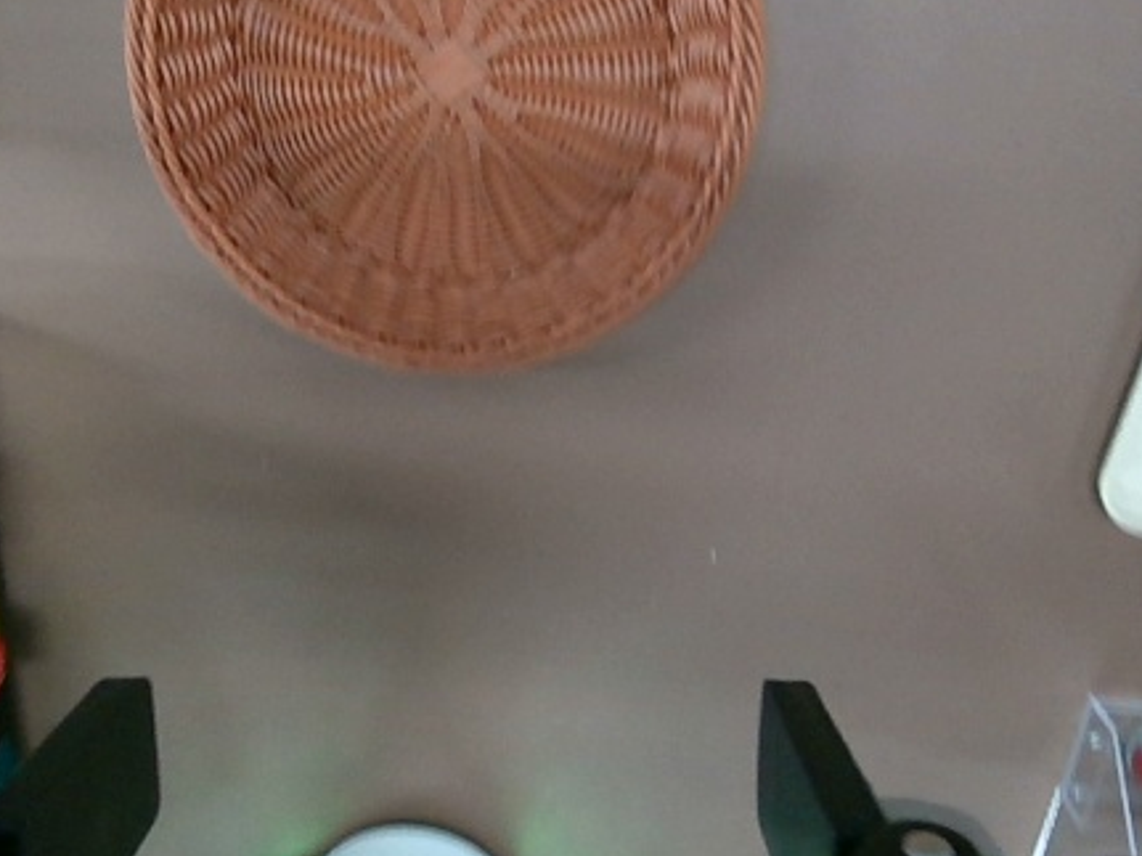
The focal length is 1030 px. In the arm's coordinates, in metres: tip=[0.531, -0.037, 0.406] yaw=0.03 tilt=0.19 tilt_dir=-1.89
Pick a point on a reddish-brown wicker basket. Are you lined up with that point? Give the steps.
Reddish-brown wicker basket: pixel (449, 9)
Where the gripper would land: (564, 210)
Offset right in the picture ≈ -0.056 m
Offset up in the picture ≈ 0.100 m
Picture right, in the arm's axes = (cos(yaw), sin(yaw)) = (cos(0.03), sin(0.03)) = (1.000, 0.030)
Picture up, in the arm's axes = (-sin(yaw), cos(yaw)) = (-0.030, 1.000)
Move = offset right · picture right + offset up · picture up = -0.056 · (1.000, 0.030) + 0.100 · (-0.030, 1.000) = (-0.059, 0.098) m
Target = tip + move = (0.531, -0.037) + (-0.059, 0.098) = (0.472, 0.061) m
Length of the move = √((-0.059)² + 0.098²) = 0.114 m
Lined up (within 0.02 m)? 0.114 ≥ 0.02, so no
